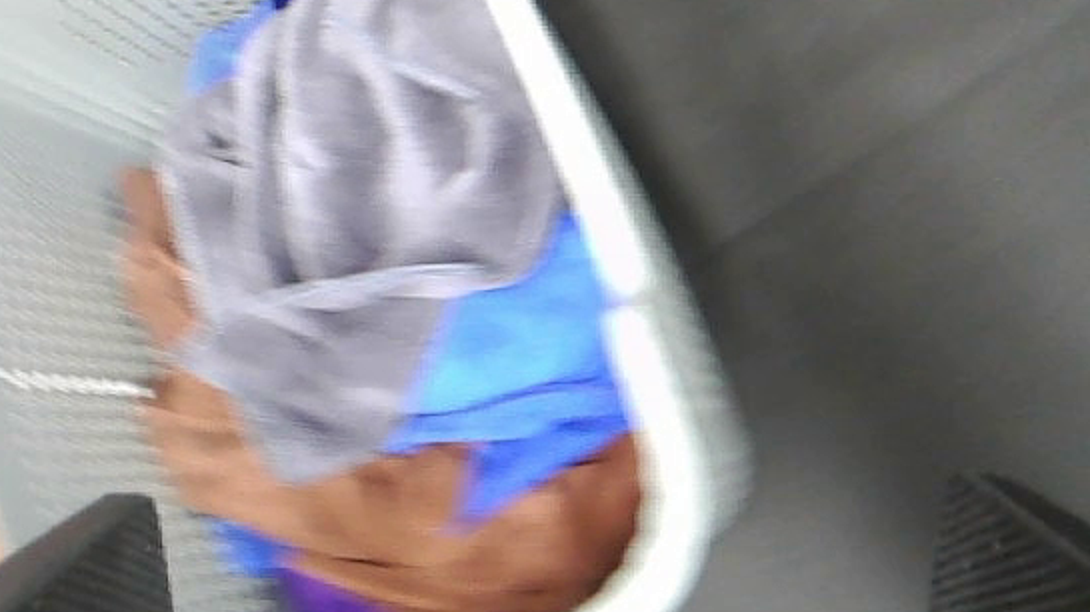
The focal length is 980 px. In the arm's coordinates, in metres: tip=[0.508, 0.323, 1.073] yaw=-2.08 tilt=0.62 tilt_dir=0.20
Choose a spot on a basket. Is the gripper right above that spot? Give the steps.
Basket: at (679, 439)
Going straight down, the gripper lands at: (858, 440)
Gap right in the picture ≈ -0.024 m
Gap up in the picture ≈ 0.007 m
Picture right, in the arm's axes = (cos(yaw), sin(yaw)) = (cos(-2.08), sin(-2.08)) = (-0.487, -0.873)
Picture up, in the arm's axes = (-sin(yaw), cos(yaw)) = (0.873, -0.487)
Move = gap right * picture right + gap up * picture up = -0.024 * (-0.487, -0.873) + 0.007 * (0.873, -0.487) = (0.018, 0.018) m
Goal = tip + move = (0.508, 0.323) + (0.018, 0.018) = (0.526, 0.341) m
Length of the move = sqrt(0.018^2 + 0.018^2) = 0.025 m
Lined up (within 0.02 m)? 0.025 >= 0.02, so no
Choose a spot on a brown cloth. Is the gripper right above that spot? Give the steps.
Brown cloth: at (431, 541)
Going straight down, the gripper lands at: (858, 440)
Gap right in the picture ≈ -0.164 m
Gap up in the picture ≈ -0.046 m
Picture right, in the arm's axes = (cos(yaw), sin(yaw)) = (cos(-2.08), sin(-2.08)) = (-0.487, -0.873)
Picture up, in the arm's axes = (-sin(yaw), cos(yaw)) = (0.873, -0.487)
Move = gap right * picture right + gap up * picture up = -0.164 * (-0.487, -0.873) + (-0.046) * (0.873, -0.487) = (0.040, 0.166) m
Goal = tip + move = (0.508, 0.323) + (0.040, 0.166) = (0.548, 0.489) m
Length of the move = sqrt(0.040^2 + 0.166^2) = 0.171 m
Lined up (within 0.02 m)? 0.171 >= 0.02, so no
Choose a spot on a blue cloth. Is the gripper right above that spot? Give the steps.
Blue cloth: at (519, 349)
Going straight down, the gripper lands at: (858, 440)
Gap right in the picture ≈ -0.134 m
Gap up in the picture ≈ 0.036 m
Picture right, in the arm's axes = (cos(yaw), sin(yaw)) = (cos(-2.08), sin(-2.08)) = (-0.487, -0.873)
Picture up, in the arm's axes = (-sin(yaw), cos(yaw)) = (0.873, -0.487)
Move = gap right * picture right + gap up * picture up = -0.134 * (-0.487, -0.873) + 0.036 * (0.873, -0.487) = (0.097, 0.099) m
Goal = tip + move = (0.508, 0.323) + (0.097, 0.099) = (0.605, 0.422) m
Length of the move = sqrt(0.097^2 + 0.099^2) = 0.139 m
Lined up (within 0.02 m)? 0.139 >= 0.02, so no
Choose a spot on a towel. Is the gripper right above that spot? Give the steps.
Towel: at (339, 199)
Going straight down, the gripper lands at: (858, 440)
Gap right in the picture ≈ -0.216 m
Gap up in the picture ≈ 0.104 m
Picture right, in the arm's axes = (cos(yaw), sin(yaw)) = (cos(-2.08), sin(-2.08)) = (-0.487, -0.873)
Picture up, in the arm's axes = (-sin(yaw), cos(yaw)) = (0.873, -0.487)
Move = gap right * picture right + gap up * picture up = -0.216 * (-0.487, -0.873) + 0.104 * (0.873, -0.487) = (0.196, 0.138) m
Goal = tip + move = (0.508, 0.323) + (0.196, 0.138) = (0.704, 0.461) m
Length of the move = sqrt(0.196^2 + 0.138^2) = 0.240 m
Lined up (within 0.02 m)? 0.240 >= 0.02, so no
